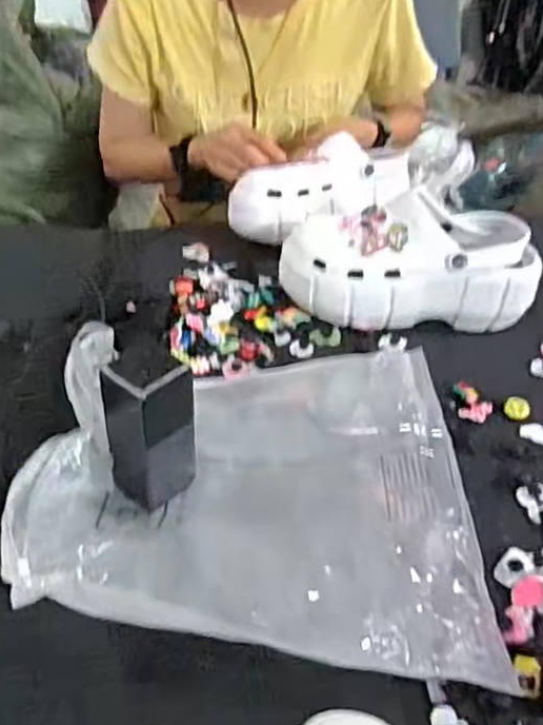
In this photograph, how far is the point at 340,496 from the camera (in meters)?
0.544

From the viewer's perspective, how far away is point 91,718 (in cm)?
43.8

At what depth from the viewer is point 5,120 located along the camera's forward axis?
1.950m

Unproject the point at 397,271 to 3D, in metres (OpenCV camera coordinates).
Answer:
(0.127, -0.092, 0.722)

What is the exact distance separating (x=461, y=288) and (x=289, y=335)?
18.2 centimetres

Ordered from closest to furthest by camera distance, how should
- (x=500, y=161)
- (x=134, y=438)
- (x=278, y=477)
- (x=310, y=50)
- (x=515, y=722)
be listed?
(x=515, y=722), (x=134, y=438), (x=278, y=477), (x=310, y=50), (x=500, y=161)

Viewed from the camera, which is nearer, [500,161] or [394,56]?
[394,56]

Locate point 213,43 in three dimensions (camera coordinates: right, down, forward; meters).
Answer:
(-0.080, -0.415, 0.910)

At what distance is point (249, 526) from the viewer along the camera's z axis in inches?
20.49

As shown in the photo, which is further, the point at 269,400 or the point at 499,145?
the point at 499,145

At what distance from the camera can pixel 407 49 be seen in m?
0.942

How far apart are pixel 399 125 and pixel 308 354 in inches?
20.03

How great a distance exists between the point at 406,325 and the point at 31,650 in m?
0.498

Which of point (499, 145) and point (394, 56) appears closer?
point (394, 56)

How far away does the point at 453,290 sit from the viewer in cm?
72.8

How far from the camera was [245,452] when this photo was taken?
0.607 metres

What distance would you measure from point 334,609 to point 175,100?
73.4 cm

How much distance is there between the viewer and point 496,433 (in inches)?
25.07

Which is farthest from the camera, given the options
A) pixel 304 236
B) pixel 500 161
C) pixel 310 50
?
pixel 500 161

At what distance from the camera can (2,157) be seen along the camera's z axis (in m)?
2.000

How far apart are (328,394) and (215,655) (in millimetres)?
266

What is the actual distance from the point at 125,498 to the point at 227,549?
10.4 centimetres

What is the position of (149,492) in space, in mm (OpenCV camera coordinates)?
(-97, 104, 531)
